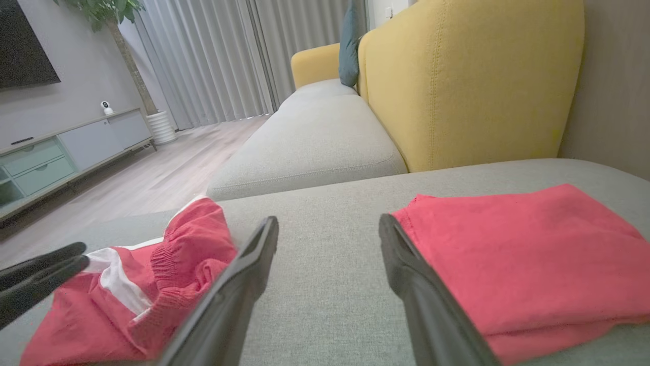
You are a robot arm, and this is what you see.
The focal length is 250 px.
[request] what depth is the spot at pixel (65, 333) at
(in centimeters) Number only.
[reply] 21
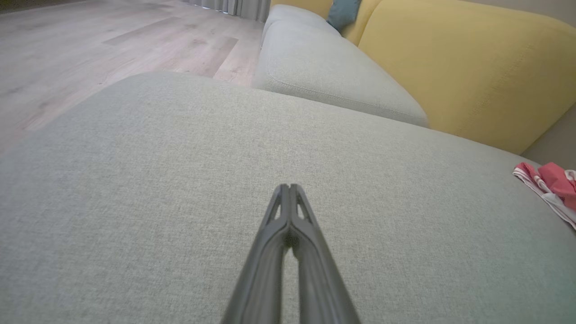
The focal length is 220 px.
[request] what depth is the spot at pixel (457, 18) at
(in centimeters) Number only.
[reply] 72
